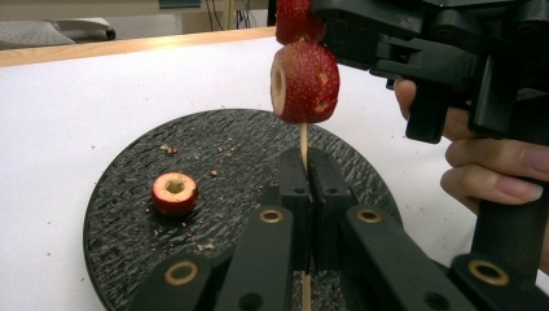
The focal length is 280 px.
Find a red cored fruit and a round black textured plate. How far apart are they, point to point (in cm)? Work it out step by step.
Red cored fruit: pixel (303, 69), depth ~ 8.2 cm
Round black textured plate: pixel (229, 141), depth ~ 24.8 cm
Difference in the image plane ~ 5.0 cm
Depth difference = 24.8 - 8.2 = 16.6 cm
Straight-line distance = sqrt(difference in the image plane**2 + depth difference**2) = sqrt(5.0**2 + 16.6**2) = 17.3 cm
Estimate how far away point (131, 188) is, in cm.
18.9
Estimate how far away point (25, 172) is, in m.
0.206
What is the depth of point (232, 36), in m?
0.476
